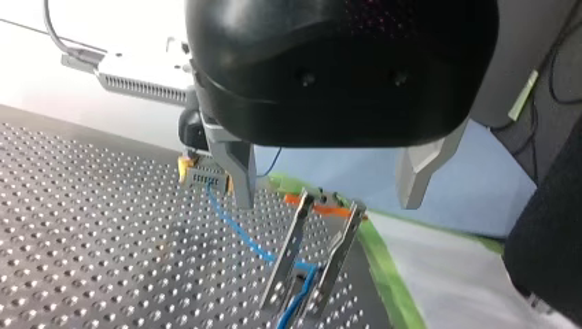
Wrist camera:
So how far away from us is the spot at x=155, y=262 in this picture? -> 37.7 centimetres
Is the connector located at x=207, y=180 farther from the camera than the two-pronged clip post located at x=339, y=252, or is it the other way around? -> The connector
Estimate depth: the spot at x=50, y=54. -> 96.1 centimetres
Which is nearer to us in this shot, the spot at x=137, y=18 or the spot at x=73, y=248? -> The spot at x=73, y=248
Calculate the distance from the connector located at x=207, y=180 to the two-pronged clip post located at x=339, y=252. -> 28.6 centimetres
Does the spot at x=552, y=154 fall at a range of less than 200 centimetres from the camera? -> Yes
